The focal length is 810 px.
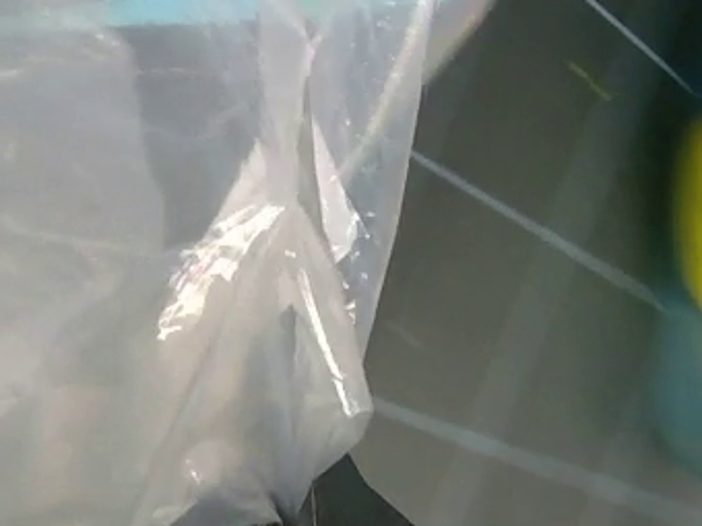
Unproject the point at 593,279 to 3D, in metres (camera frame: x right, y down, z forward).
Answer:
(0.125, 0.009, 0.426)

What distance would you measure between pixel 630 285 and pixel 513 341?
8.3 cm

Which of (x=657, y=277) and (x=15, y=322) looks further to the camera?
(x=657, y=277)

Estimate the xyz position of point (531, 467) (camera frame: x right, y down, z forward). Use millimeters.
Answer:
(95, 108, 424)

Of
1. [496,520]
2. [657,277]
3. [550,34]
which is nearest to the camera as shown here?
[550,34]

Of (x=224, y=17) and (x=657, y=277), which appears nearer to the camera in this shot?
(x=224, y=17)

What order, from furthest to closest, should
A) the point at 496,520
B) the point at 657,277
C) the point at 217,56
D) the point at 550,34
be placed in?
the point at 657,277 → the point at 496,520 → the point at 550,34 → the point at 217,56

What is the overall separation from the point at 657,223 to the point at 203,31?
0.273 meters

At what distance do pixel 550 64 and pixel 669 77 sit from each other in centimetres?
8.3

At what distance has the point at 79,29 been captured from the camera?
27.8cm

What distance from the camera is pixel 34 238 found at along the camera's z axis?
27.0 cm

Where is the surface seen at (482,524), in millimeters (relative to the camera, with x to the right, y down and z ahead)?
(67, 135, 412)

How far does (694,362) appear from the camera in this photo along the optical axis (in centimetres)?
43.7

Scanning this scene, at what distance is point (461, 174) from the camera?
37.3cm

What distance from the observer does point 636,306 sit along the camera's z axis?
44.6 cm

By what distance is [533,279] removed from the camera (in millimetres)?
405

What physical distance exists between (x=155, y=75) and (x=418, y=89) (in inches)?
4.55

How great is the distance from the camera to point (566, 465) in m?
0.437

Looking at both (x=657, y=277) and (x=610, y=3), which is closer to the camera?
(x=610, y=3)

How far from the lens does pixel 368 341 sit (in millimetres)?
357

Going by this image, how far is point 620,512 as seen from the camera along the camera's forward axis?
0.467 meters

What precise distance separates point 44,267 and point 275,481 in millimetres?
190
